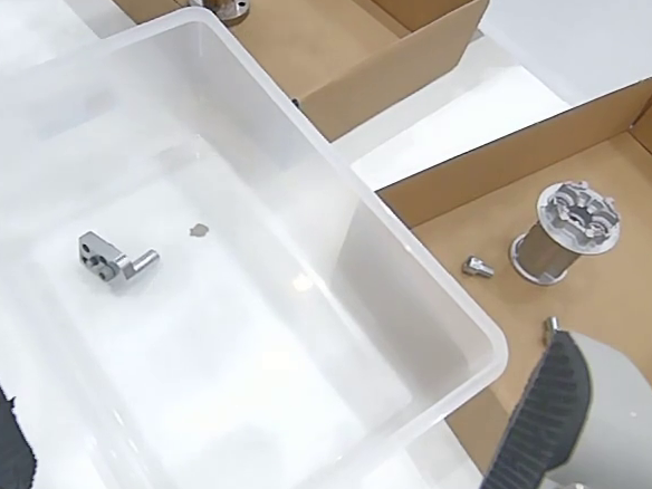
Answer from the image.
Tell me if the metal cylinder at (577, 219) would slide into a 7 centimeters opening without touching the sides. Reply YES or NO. YES
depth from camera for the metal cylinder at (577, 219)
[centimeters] approximately 34.9 centimeters
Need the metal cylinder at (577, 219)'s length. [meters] approximately 0.077 meters
